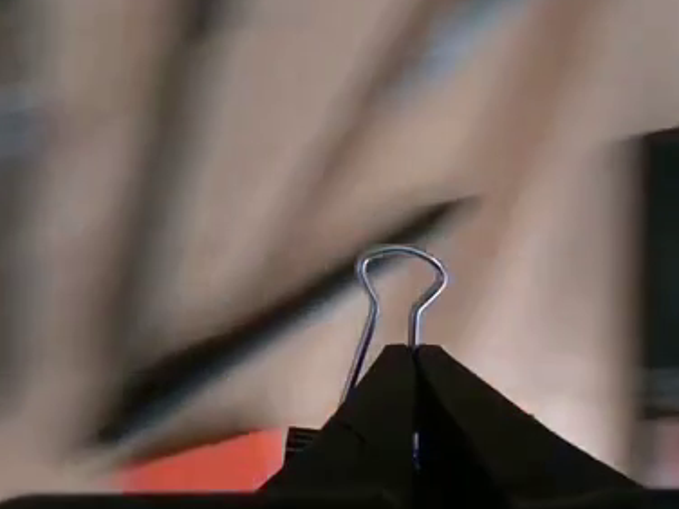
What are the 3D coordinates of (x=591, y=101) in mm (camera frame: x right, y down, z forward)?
(109, -66, 249)

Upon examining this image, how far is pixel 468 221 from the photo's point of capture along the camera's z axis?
0.708 ft

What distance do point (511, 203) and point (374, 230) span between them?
0.209 ft

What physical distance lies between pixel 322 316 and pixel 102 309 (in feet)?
0.213

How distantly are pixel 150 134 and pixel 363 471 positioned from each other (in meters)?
0.130

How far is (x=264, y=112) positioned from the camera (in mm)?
180

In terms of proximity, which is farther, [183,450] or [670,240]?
[670,240]

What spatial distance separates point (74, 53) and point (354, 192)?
0.292ft

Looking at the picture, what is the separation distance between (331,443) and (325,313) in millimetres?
120

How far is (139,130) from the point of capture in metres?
0.163

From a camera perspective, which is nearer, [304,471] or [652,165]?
[304,471]

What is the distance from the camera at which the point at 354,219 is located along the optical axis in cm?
19.3

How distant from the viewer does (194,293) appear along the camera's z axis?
6.62 inches

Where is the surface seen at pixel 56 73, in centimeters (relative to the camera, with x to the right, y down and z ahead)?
(-7.2, -4.7, 15.4)

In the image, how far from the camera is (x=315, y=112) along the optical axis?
0.188 metres

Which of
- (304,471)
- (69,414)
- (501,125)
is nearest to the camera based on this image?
(304,471)

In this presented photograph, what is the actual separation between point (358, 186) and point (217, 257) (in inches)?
2.08

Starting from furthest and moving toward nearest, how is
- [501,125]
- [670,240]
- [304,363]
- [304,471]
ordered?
[670,240]
[501,125]
[304,363]
[304,471]

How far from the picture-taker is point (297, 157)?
0.185 meters

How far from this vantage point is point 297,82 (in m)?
0.185

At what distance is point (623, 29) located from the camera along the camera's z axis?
0.260 metres

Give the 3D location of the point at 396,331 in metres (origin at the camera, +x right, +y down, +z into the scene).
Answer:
(0.020, 0.026, 0.199)

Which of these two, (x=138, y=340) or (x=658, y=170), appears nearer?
(x=138, y=340)
